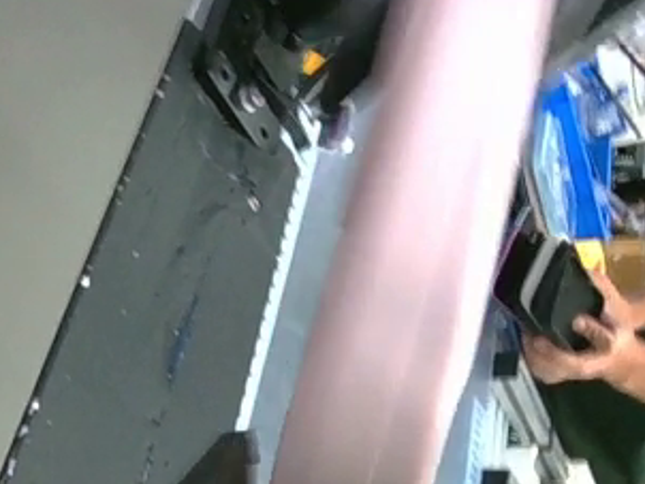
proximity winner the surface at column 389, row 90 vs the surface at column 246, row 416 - The surface at column 389, row 90
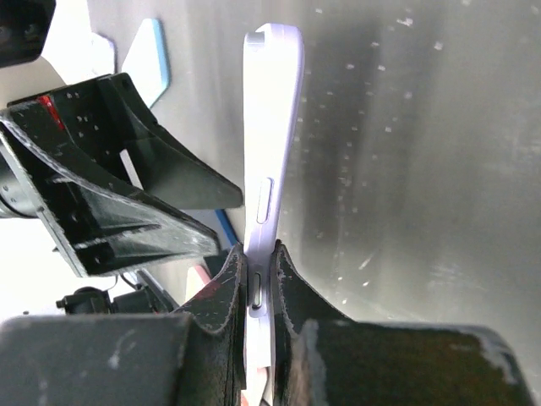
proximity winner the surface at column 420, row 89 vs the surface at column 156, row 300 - The surface at column 420, row 89
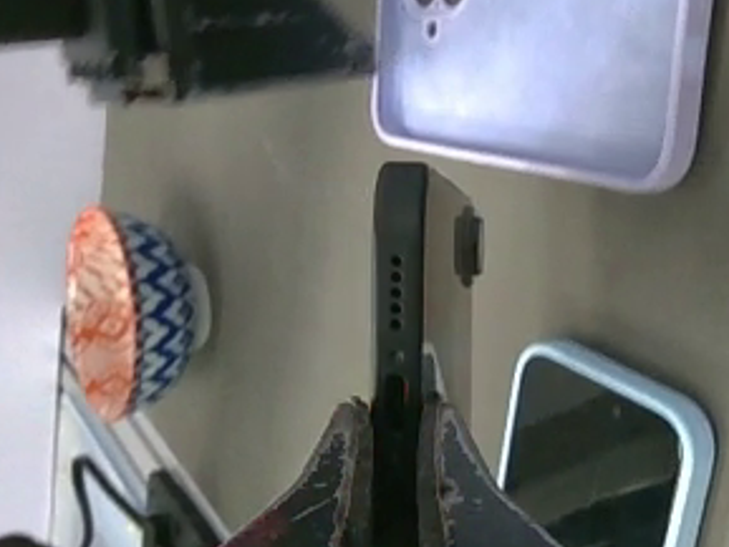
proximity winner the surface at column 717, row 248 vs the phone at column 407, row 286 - The phone at column 407, row 286
